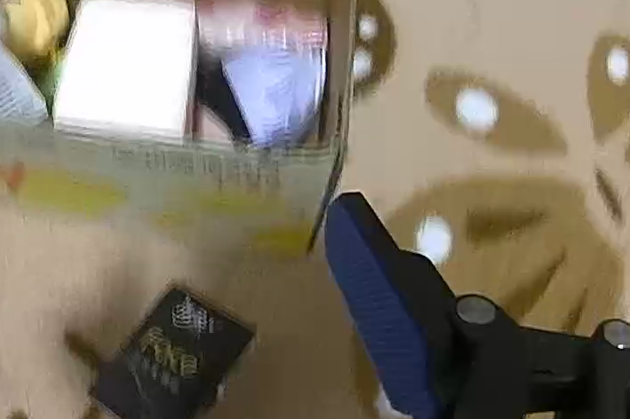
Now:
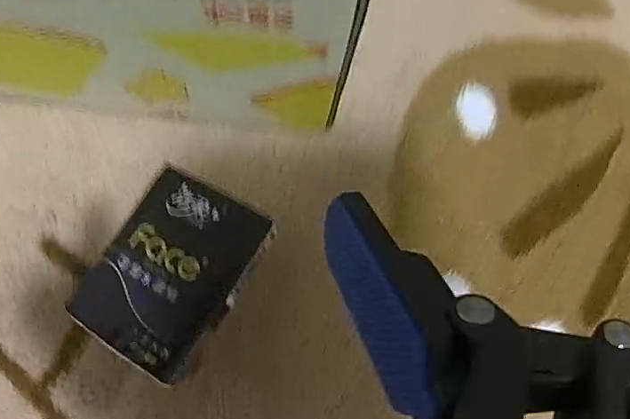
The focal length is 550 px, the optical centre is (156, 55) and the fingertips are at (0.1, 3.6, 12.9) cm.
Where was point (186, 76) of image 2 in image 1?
[192, 216]
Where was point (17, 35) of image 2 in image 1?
[56, 176]
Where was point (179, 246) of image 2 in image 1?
[181, 346]
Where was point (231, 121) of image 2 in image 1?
[227, 247]
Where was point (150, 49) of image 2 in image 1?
[165, 198]
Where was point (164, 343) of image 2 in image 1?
out of view
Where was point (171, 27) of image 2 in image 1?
[184, 186]
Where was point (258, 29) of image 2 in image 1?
[252, 193]
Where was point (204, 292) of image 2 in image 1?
[199, 383]
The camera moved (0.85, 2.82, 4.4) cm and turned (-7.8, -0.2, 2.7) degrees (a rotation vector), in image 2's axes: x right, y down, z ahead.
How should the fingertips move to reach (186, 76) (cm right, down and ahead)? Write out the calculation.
Match in image 1: (192, 216)
Lens distortion: too large to triangulate
Depth by eye: about 18.0 cm
Right of the camera = (x - centre x) * depth / focal length = (186 - 156) * 18.0 / 550 = 1.0 cm
Down from the camera = (y - centre y) * depth / focal length = (76 - 55) * 18.0 / 550 = 0.7 cm
From the fingertips = (right, down, depth) - fingertips = (1.0, 0.7, 18.0) - (0.1, 3.6, 12.9) = (0.9, -2.9, 5.1) cm
Between the fingers? no
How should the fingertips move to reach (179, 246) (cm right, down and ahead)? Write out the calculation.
Match in image 1: (181, 346)
Lens distortion: too large to triangulate
Depth by eye: about 17.1 cm
Right of the camera: about 0.7 cm
Down from the camera: about 6.2 cm
From the fingertips = (right, down, depth) - fingertips = (0.7, 6.2, 17.1) - (0.1, 3.6, 12.9) = (0.6, 2.6, 4.2) cm
Between the fingers? no
